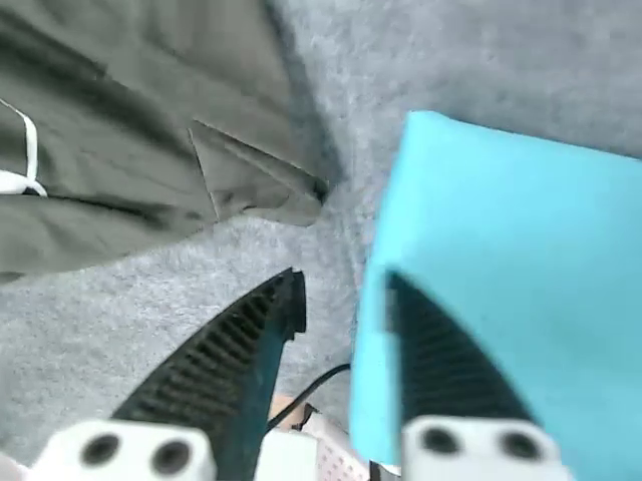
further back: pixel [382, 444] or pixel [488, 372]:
Pixel [382, 444]
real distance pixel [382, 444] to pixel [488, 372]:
10.7 cm
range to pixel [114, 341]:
27.0 cm
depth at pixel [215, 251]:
22.9 cm
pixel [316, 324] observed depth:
24.6 cm
